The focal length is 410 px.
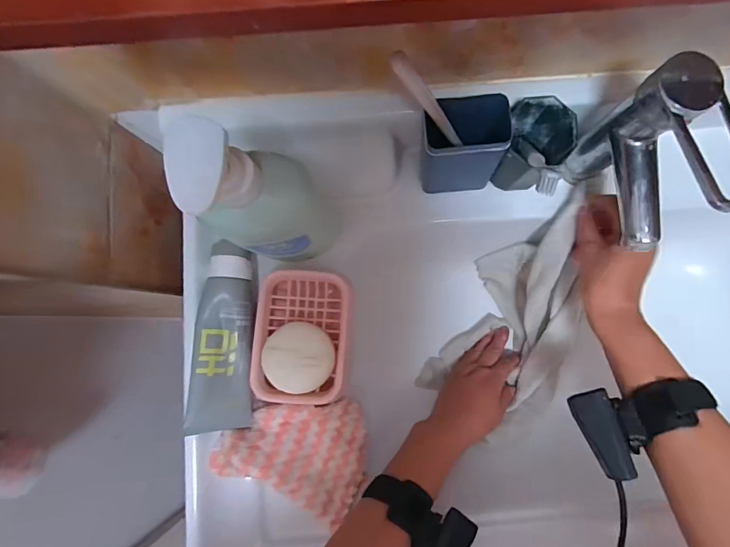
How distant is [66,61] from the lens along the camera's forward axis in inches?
13.88

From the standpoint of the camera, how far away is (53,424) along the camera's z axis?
1.742ft

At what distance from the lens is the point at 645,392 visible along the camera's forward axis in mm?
297

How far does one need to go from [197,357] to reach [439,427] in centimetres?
24.1

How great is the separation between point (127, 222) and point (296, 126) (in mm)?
189

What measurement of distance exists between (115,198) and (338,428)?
0.300 meters

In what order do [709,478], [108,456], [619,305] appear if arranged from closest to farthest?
[709,478], [619,305], [108,456]

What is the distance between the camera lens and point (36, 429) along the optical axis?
50.5 cm

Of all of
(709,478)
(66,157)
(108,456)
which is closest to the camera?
(709,478)

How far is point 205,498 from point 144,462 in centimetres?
39.1

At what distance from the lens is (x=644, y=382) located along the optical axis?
298mm

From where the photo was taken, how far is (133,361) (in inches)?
25.91

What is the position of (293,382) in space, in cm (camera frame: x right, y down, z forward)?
(-6.2, 9.9, 38.3)

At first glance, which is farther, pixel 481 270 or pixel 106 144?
pixel 481 270

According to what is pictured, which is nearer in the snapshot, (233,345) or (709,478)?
(709,478)

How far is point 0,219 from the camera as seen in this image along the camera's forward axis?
1.133ft

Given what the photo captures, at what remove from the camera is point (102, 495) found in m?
0.638

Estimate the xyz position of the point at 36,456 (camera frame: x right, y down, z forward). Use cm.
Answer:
(-34.7, 19.7, 48.7)

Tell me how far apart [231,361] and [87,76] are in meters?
0.264

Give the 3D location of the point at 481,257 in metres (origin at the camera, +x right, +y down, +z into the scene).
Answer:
(0.153, -0.020, 0.518)

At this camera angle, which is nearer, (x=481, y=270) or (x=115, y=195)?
(x=115, y=195)

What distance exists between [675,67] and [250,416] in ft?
1.430

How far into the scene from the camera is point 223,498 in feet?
1.256
